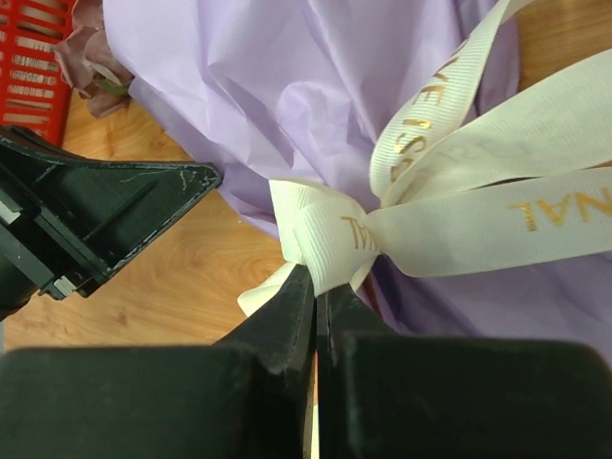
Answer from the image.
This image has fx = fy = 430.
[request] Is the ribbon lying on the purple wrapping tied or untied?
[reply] The ribbon is tied in a knot.
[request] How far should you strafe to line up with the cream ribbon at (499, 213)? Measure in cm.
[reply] Right: 6.4 centimetres
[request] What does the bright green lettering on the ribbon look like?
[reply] The lettering is gold, not green.
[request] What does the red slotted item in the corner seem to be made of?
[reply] It seems to be made of plastic.
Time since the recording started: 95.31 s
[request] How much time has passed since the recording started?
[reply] 95.31 seconds have passed since the recording started.
